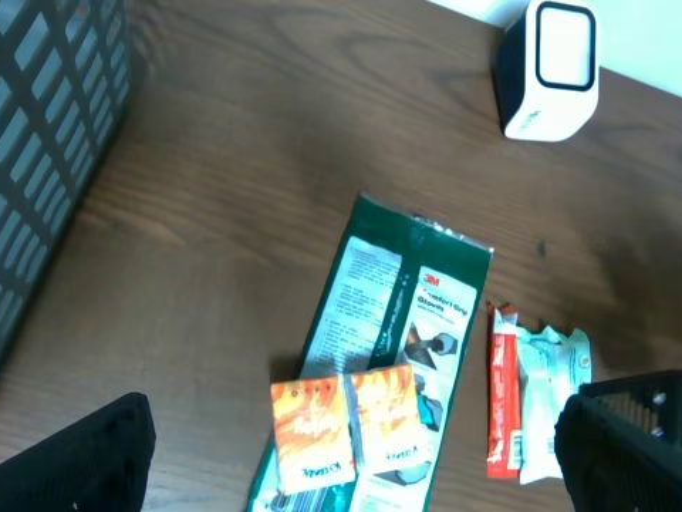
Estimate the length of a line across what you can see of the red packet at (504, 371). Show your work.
Actual span: about 15.0 cm
Endpoints: (504, 306), (504, 478)
Span in pixels = 478 - 306 = 172 px
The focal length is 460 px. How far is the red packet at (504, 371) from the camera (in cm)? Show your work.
Distance = focal length * actual span / span in pixels = 460 * 15.0 / 172 = 40.1 cm
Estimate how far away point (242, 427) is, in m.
0.35
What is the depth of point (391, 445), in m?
0.34
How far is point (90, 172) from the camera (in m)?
0.36
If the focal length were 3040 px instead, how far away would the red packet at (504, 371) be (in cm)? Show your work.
Distance = focal length * actual span / span in pixels = 3040 * 15.0 / 172 = 265.1 cm
